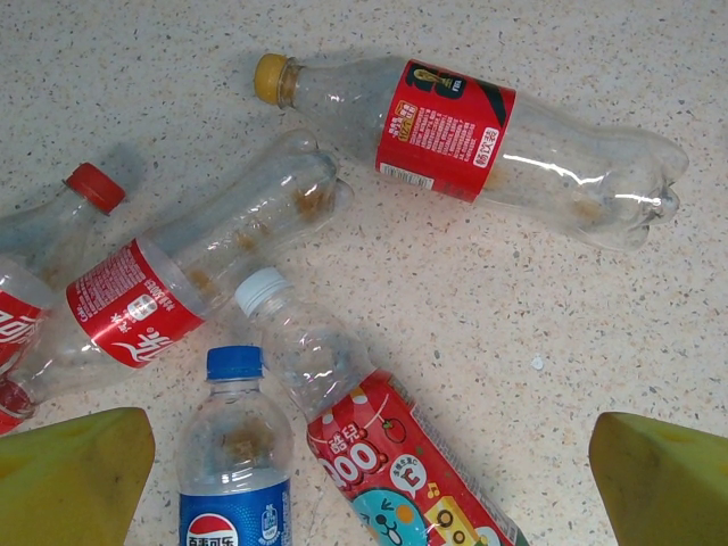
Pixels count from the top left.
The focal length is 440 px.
Lining up with the blue-capped bottle at [236, 446] — what's the left/right and up/down move for the gripper?
Options: left by 7 centimetres and down by 11 centimetres | right by 7 centimetres and up by 11 centimetres | right by 7 centimetres and down by 11 centimetres | left by 7 centimetres and up by 11 centimetres
left by 7 centimetres and down by 11 centimetres
Looking at the wrist camera feed, what's the up/down separation between the yellow cap at [269, 68] and the gripper's pointing line?
Options: up by 6 centimetres | down by 6 centimetres
up by 6 centimetres
Robot, how far are your fingertips from the colourful-labelled bottle at [407, 488]?
Options: 8 centimetres | 13 centimetres
13 centimetres
Work out how far the blue-capped bottle at [236, 446] is from the camera's viewpoint.
Options: 22 centimetres | 12 centimetres
22 centimetres
I need the approach-axis distance from the fingertips to the yellow cap at [269, 68].
Options: 13 centimetres | 23 centimetres | 42 centimetres
23 centimetres
How far is the yellow cap at [269, 68] laterally from where the fingertips are?
Options: left by 6 centimetres | right by 6 centimetres
left by 6 centimetres
